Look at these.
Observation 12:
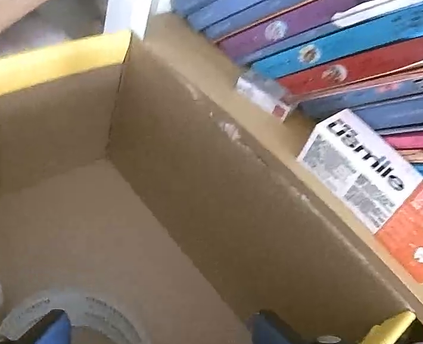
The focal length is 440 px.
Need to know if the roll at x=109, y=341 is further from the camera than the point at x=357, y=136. no
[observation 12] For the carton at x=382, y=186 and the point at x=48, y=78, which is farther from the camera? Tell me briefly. the carton at x=382, y=186
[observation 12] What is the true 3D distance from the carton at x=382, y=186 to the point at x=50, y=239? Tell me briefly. Roughly 24.4 centimetres in a straight line.
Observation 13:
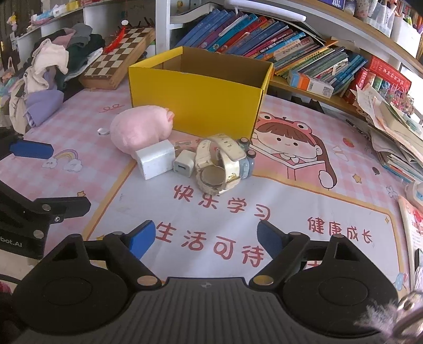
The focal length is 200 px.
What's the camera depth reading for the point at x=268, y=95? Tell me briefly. 52.4 centimetres from the camera.
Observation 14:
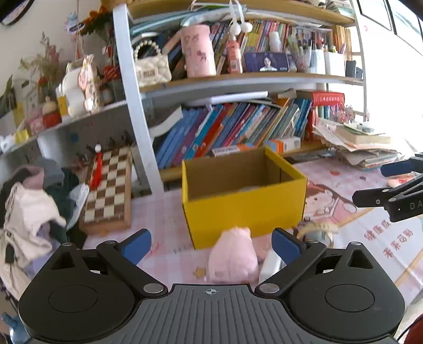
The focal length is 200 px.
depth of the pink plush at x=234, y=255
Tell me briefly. Roughly 27.9 centimetres.
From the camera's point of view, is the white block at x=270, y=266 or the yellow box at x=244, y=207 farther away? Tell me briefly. The yellow box.
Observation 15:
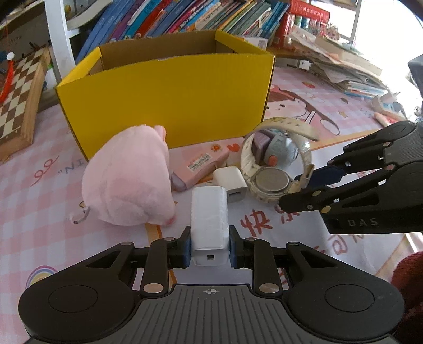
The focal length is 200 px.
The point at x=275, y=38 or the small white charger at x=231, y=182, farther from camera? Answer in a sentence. My answer is the point at x=275, y=38.
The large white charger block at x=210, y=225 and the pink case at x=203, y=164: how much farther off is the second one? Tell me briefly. 8.6 centimetres farther.
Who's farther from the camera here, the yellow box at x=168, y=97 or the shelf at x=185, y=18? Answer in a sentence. The farther one is the shelf.
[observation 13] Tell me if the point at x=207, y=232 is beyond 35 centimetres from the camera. no
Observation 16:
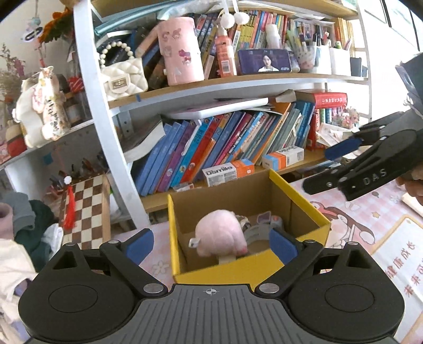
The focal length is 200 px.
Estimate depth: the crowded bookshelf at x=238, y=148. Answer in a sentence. That's 59.2 centimetres.
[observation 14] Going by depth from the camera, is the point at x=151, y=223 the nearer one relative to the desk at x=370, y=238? no
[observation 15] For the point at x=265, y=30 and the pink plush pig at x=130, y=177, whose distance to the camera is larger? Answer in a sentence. It's the point at x=265, y=30.
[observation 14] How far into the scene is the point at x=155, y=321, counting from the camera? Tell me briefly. Somewhere near 4.4 centimetres.
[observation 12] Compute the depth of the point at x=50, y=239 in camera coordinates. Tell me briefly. Close to 29.3 centimetres.
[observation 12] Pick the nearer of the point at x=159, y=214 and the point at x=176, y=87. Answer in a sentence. The point at x=176, y=87 is closest.
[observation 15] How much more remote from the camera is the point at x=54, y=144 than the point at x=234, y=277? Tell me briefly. 10.2 centimetres, approximately.
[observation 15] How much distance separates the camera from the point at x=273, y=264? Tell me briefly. Depth: 7.5 centimetres.
